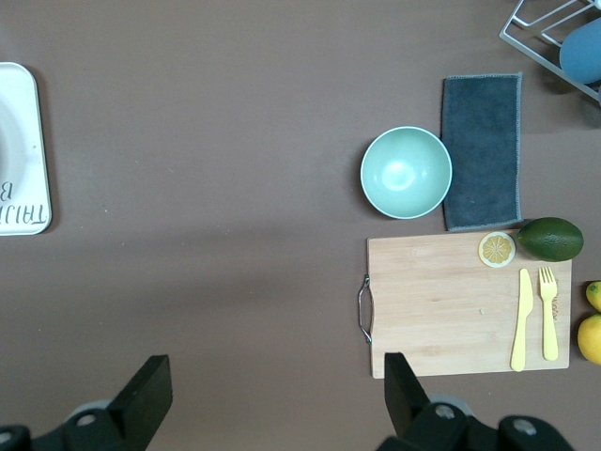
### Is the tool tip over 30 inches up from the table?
no

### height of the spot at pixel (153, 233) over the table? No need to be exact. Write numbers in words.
zero inches

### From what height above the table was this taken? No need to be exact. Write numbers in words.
twenty-three inches

